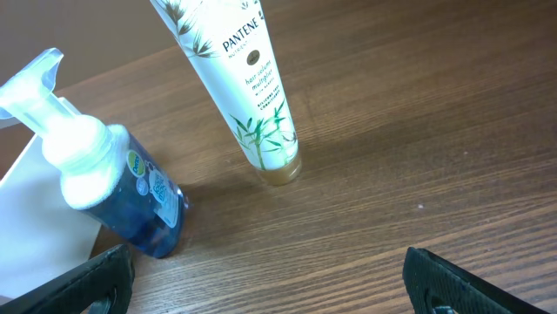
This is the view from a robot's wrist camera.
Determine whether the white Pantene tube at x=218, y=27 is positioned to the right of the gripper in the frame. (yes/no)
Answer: No.
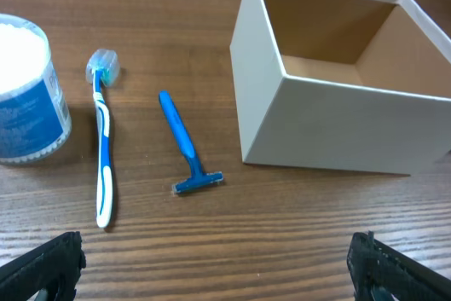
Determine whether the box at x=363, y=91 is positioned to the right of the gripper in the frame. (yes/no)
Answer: Yes.
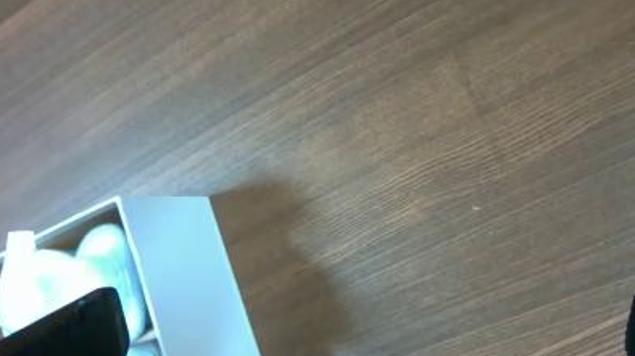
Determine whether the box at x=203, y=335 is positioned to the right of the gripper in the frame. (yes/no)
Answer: No.
